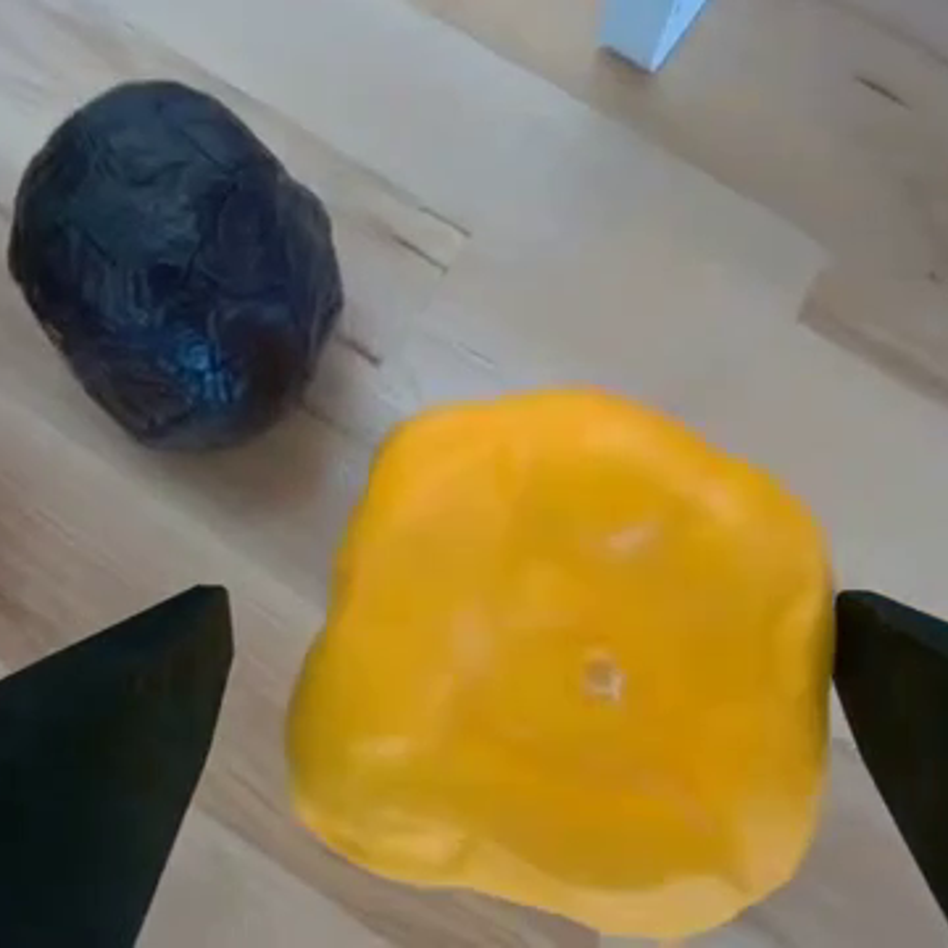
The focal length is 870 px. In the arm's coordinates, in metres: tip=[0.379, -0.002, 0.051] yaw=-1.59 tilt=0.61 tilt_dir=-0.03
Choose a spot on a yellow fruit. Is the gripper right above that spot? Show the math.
Yellow fruit: pixel (572, 657)
Spot straight below the gripper: (538, 626)
Error right in the image ≈ 0.003 m
Error up in the image ≈ -0.004 m
Image right, in the arm's axes = (cos(yaw), sin(yaw)) = (cos(-1.59), sin(-1.59)) = (-0.019, -1.000)
Image up, in the arm's axes = (-sin(yaw), cos(yaw)) = (1.000, -0.019)
Move = error right × image right + error up × image up = 0.003 × (-0.019, -1.000) + (-0.004) × (1.000, -0.019) = (-0.004, -0.003) m
Target = tip + move = (0.379, -0.002) + (-0.004, -0.003) = (0.375, -0.005) m
Distance to move = √((-0.004)² + (-0.003)²) = 0.005 m
Lined up (within 0.02 m)? 0.005 < 0.02, so yes
